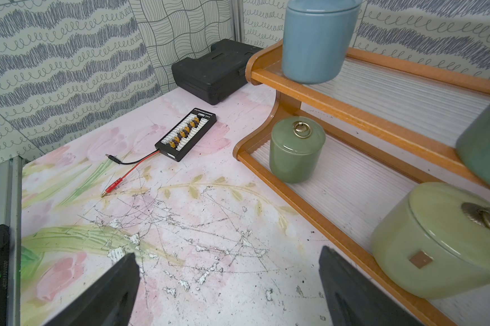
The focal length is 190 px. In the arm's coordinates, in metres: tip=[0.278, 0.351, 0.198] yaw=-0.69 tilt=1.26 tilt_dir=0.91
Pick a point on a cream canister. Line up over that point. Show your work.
Cream canister: at (438, 240)
Going straight down, the gripper lands at: (241, 317)
Gap right in the picture ≈ 0.170 m
Gap up in the picture ≈ 0.034 m
Picture right, in the arm's axes = (cos(yaw), sin(yaw)) = (cos(-0.69), sin(-0.69)) = (0.771, -0.637)
Picture up, in the arm's axes = (-sin(yaw), cos(yaw)) = (0.637, 0.771)
Move = gap right · picture right + gap up · picture up = 0.170 · (0.771, -0.637) + 0.034 · (0.637, 0.771) = (0.153, -0.082) m
Goal = tip + move = (0.278, 0.351) + (0.153, -0.082) = (0.431, 0.269) m
Length of the move = √(0.153² + (-0.082)²) = 0.174 m
Lined up already (within 0.02 m)? 0.174 ≥ 0.02, so no
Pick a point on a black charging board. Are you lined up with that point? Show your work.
Black charging board: at (187, 133)
Going straight down, the gripper lands at: (241, 317)
Gap right in the picture ≈ -0.108 m
Gap up in the picture ≈ 0.299 m
Picture right, in the arm's axes = (cos(yaw), sin(yaw)) = (cos(-0.69), sin(-0.69)) = (0.771, -0.637)
Picture up, in the arm's axes = (-sin(yaw), cos(yaw)) = (0.637, 0.771)
Move = gap right · picture right + gap up · picture up = -0.108 · (0.771, -0.637) + 0.299 · (0.637, 0.771) = (0.107, 0.299) m
Goal = tip + move = (0.278, 0.351) + (0.107, 0.299) = (0.385, 0.650) m
Length of the move = √(0.107² + 0.299²) = 0.318 m
Lined up (within 0.02 m)? 0.318 ≥ 0.02, so no
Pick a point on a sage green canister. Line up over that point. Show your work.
Sage green canister: at (296, 150)
Going straight down, the gripper lands at: (241, 317)
Gap right in the picture ≈ 0.084 m
Gap up in the picture ≈ 0.154 m
Picture right, in the arm's axes = (cos(yaw), sin(yaw)) = (cos(-0.69), sin(-0.69)) = (0.771, -0.637)
Picture up, in the arm's axes = (-sin(yaw), cos(yaw)) = (0.637, 0.771)
Move = gap right · picture right + gap up · picture up = 0.084 · (0.771, -0.637) + 0.154 · (0.637, 0.771) = (0.163, 0.065) m
Goal = tip + move = (0.278, 0.351) + (0.163, 0.065) = (0.441, 0.416) m
Length of the move = √(0.163² + 0.065²) = 0.175 m
Lined up already (within 0.02 m)? 0.175 ≥ 0.02, so no
